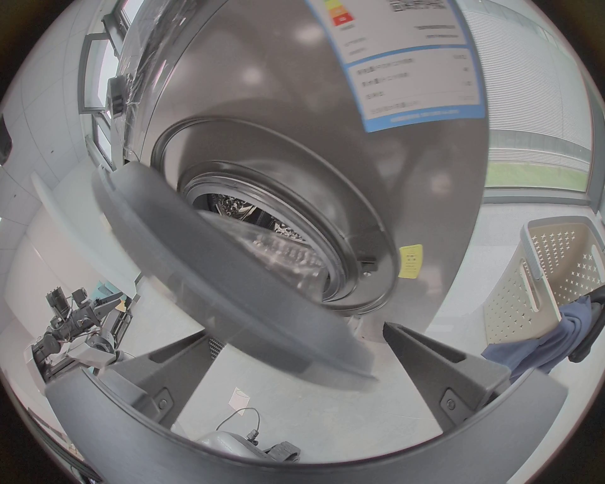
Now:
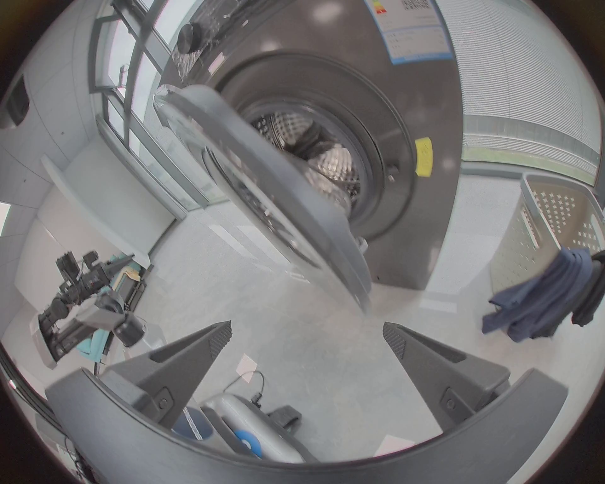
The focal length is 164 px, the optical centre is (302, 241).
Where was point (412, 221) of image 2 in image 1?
[393, 306]
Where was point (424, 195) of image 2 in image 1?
[408, 290]
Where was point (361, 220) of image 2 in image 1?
[337, 297]
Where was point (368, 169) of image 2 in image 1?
[338, 262]
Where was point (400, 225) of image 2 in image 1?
[380, 307]
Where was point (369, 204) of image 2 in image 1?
[343, 288]
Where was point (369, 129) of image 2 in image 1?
[335, 224]
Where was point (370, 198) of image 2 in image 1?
[343, 284]
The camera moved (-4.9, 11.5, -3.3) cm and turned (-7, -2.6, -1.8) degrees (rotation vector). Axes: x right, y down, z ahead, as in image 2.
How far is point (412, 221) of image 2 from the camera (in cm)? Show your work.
In image 1: (393, 306)
Lens distortion: too large to triangulate
Estimated depth ≈ 26.6 cm
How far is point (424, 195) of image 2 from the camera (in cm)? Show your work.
In image 1: (408, 290)
Lens distortion: too large to triangulate
Estimated depth ≈ 21.3 cm
